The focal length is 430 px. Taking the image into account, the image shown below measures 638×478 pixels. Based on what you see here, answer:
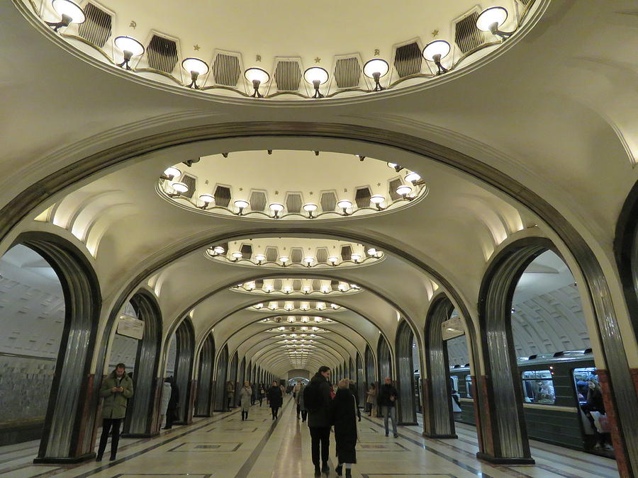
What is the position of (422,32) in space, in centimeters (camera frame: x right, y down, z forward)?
(123, -245, 507)

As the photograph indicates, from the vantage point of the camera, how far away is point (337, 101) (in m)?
5.26

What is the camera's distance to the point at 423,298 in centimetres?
1371

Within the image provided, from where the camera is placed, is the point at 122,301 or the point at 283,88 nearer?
the point at 283,88

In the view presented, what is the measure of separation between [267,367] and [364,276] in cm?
3720

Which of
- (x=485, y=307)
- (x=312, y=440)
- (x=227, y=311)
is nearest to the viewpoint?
(x=312, y=440)

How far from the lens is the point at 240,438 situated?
11.4m

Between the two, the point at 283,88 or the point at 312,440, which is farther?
the point at 312,440

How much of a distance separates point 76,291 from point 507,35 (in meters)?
8.91

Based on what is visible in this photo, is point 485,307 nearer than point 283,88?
No

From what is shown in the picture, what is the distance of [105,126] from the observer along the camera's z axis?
553cm

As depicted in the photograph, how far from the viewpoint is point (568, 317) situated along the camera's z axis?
10602mm

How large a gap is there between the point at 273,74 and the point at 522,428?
26.9ft

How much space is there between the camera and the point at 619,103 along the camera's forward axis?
4.61m

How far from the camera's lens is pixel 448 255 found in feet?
33.1

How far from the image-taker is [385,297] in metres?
14.3

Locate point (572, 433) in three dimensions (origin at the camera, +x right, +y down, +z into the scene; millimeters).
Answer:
(5701, 4385, 9578)

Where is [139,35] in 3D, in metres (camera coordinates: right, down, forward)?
(-2.12, -2.41, 5.03)

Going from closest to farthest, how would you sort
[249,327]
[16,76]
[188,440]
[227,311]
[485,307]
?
[16,76]
[485,307]
[188,440]
[227,311]
[249,327]

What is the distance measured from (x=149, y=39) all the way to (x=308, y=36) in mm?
1883

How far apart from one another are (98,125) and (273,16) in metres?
2.64

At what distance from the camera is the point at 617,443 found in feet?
16.7

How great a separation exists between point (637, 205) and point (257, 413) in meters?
19.8
